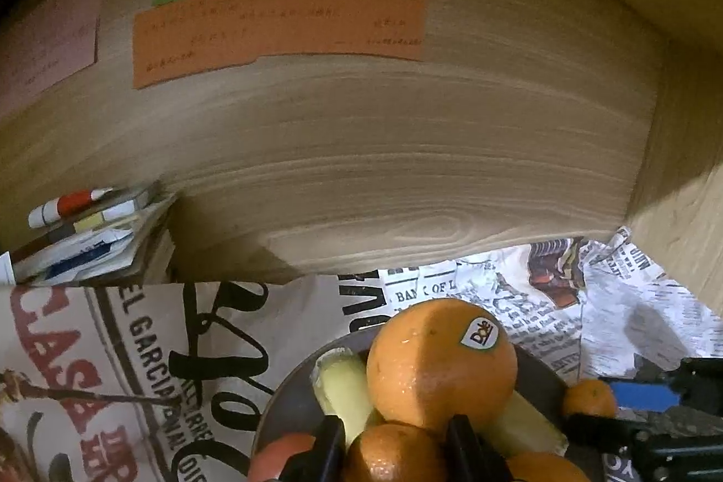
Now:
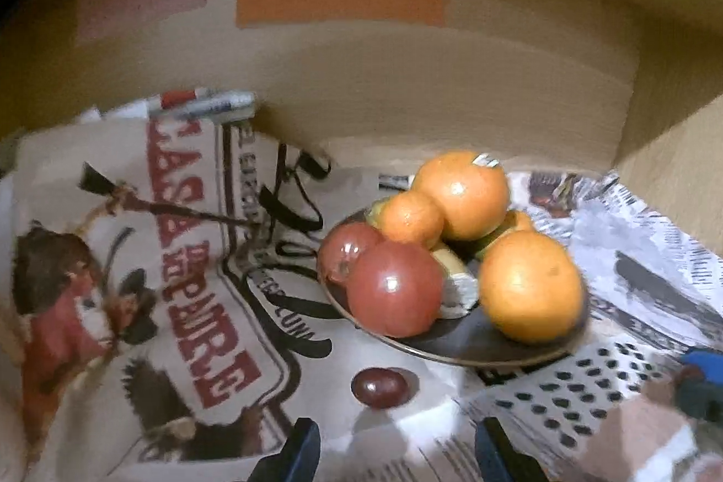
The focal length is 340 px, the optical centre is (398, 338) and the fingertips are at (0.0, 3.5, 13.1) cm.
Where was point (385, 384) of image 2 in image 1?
out of view
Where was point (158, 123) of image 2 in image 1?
[22, 295]
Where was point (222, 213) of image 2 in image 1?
[129, 394]
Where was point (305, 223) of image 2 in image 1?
[245, 364]
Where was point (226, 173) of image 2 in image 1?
[119, 349]
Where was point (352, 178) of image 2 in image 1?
[301, 291]
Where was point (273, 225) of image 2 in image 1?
[200, 387]
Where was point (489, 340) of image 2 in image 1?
out of view
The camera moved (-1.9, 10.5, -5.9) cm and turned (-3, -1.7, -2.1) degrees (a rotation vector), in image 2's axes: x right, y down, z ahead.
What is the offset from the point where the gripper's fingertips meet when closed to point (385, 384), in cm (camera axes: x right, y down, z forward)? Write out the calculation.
In image 1: out of view, so can't triangulate
Estimated depth ≈ 15.6 cm
Right of the camera = (x − centre x) × depth / focal length = (385 − 398) × 15.6 / 340 = -0.6 cm
Down from the camera = (y − centre y) × depth / focal length = (384 − 338) × 15.6 / 340 = 2.1 cm
Offset = (right, down, depth) − fingertips = (-0.6, 2.1, 15.6) − (0.0, 3.5, 13.1) = (-0.6, -1.4, 2.5) cm
Between the fingers? no
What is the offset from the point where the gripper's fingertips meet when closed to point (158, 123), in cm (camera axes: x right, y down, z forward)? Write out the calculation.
In image 1: (22, 295)
Lens distortion: too large to triangulate
Estimated depth ≈ 14.0 cm
Right of the camera ≈ -15.1 cm
Down from the camera ≈ -13.5 cm
Offset = (right, down, depth) − fingertips = (-15.1, -13.5, 14.0) − (0.0, 3.5, 13.1) = (-15.1, -17.0, 0.9) cm
Between the fingers? no
